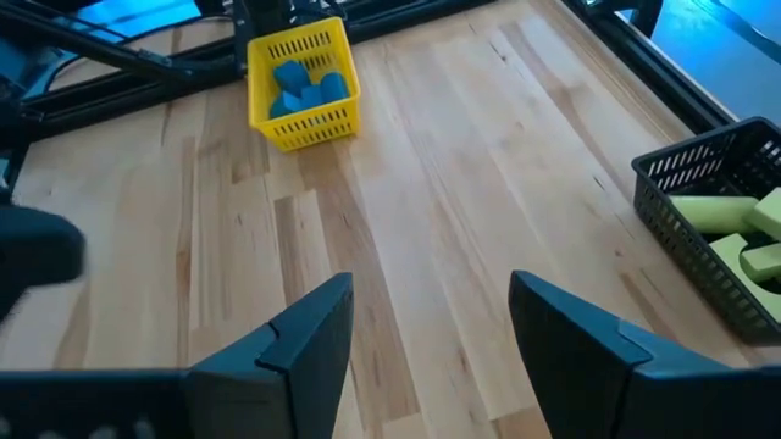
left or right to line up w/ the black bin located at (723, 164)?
I'm going with right.

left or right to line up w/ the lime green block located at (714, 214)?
I'm going with right.

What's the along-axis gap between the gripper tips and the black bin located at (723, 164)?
Roughly 9.2 inches.

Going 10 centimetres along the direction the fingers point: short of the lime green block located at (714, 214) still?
Yes.

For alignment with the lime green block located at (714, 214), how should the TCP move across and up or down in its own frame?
Shift 8.9 inches right and 1.7 inches down.

